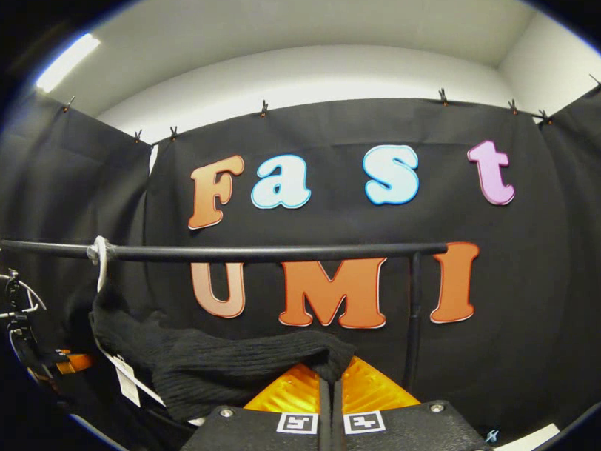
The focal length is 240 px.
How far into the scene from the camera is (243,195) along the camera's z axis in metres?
0.98

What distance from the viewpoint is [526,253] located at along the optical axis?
22.75 inches

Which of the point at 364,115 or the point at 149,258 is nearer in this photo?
the point at 149,258

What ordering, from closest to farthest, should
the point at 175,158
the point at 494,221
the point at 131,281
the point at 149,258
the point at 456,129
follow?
the point at 149,258, the point at 494,221, the point at 456,129, the point at 131,281, the point at 175,158

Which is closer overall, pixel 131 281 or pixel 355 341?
pixel 355 341

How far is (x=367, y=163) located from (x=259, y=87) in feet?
2.95

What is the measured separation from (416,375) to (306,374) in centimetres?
87.0

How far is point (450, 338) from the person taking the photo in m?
0.63

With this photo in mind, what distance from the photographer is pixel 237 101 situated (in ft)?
3.87

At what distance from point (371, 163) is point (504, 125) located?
0.73m

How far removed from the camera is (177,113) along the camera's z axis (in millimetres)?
1340

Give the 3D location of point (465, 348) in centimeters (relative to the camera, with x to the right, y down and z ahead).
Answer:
(59.8, 51.4, 59.6)

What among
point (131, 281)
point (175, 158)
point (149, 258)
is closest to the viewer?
point (149, 258)

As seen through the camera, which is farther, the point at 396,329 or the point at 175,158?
the point at 175,158

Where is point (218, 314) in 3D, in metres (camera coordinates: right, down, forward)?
(-0.365, 0.427, 0.912)

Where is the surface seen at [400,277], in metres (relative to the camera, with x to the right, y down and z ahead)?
(0.335, 0.197, 0.724)

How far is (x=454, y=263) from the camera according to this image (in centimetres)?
68.1

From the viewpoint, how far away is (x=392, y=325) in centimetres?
69.7

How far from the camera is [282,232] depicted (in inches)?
34.54

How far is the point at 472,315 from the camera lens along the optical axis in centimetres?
61.8

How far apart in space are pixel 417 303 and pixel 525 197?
0.84m

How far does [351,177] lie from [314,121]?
0.37 meters

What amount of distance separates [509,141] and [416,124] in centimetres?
46.0
